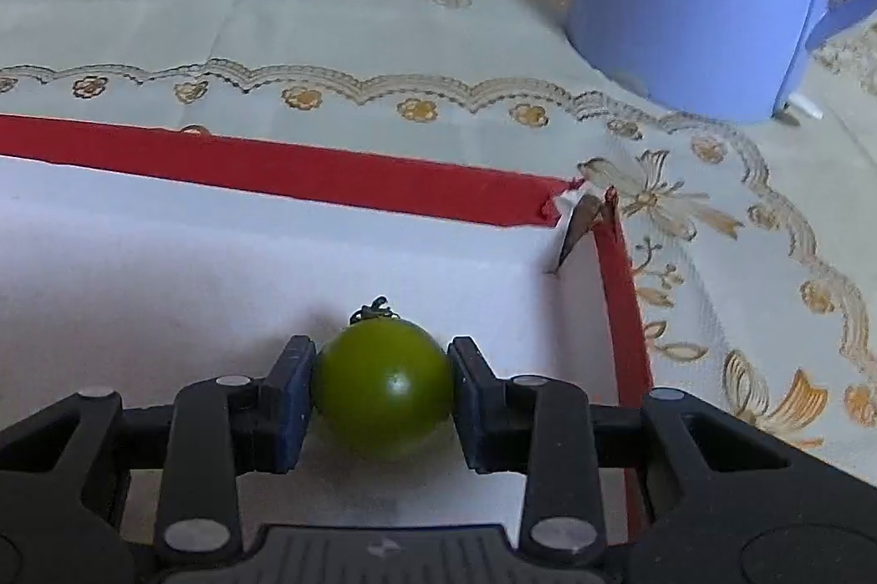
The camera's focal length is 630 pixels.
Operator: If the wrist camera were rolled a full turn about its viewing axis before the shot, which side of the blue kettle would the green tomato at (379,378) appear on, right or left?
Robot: Left.
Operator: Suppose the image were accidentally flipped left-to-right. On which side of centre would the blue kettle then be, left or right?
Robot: Left.
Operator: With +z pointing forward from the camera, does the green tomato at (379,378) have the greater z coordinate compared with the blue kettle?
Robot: No.
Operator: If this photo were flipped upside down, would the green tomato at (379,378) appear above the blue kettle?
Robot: Yes.
